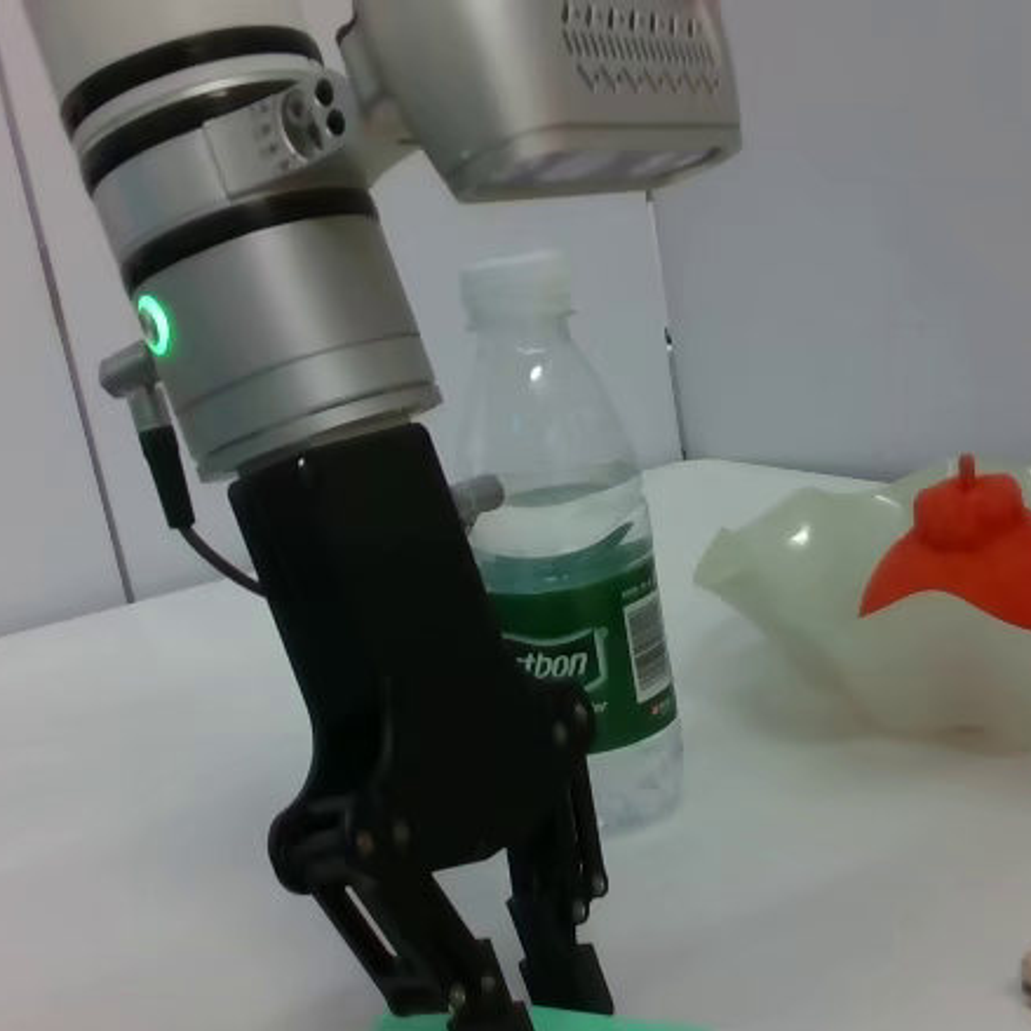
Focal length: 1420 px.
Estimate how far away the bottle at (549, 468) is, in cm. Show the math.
True size ≈ 17.4 cm
Edge pixels: (514, 259), (612, 829)
Apparent size = √((612 − 514)² + (829 − 259)²) = 578 px
Depth = focal length × true size ÷ apparent size = 1420 × 17.4 ÷ 578 = 42.7 cm
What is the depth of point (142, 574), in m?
0.869
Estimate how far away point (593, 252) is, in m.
0.983
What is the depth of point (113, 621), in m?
0.813
